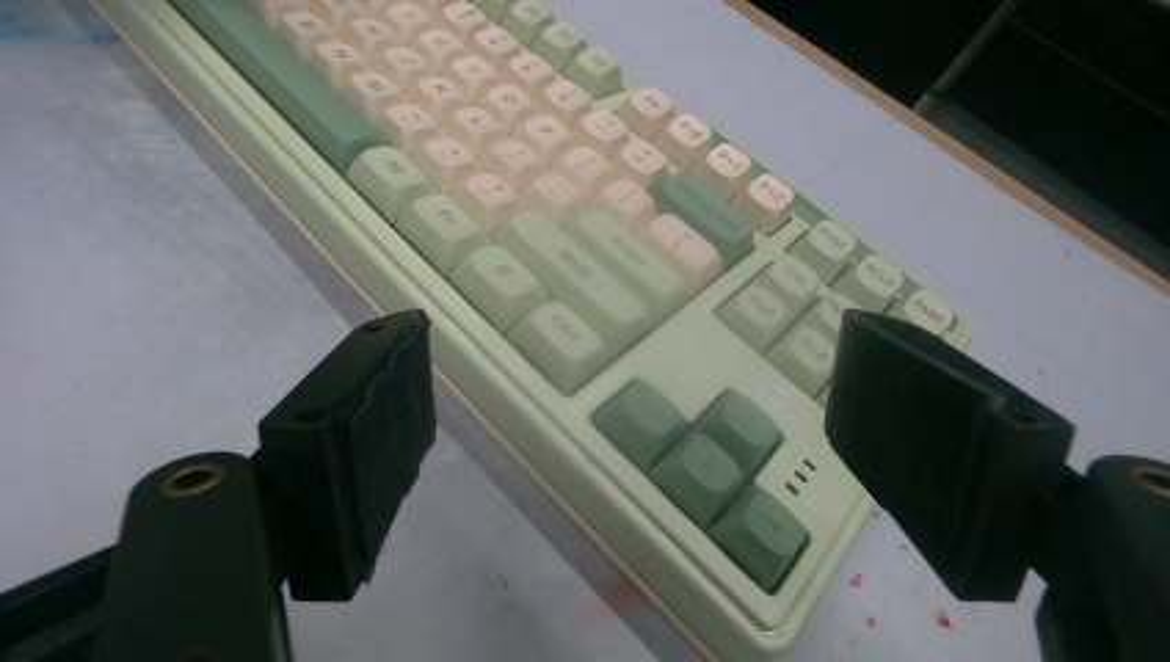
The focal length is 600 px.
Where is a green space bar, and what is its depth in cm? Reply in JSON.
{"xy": [315, 108], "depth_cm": 17.8}
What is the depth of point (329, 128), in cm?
17.4
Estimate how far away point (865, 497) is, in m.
0.16
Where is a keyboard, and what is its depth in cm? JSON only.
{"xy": [636, 282], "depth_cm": 17.2}
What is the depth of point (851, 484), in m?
0.16
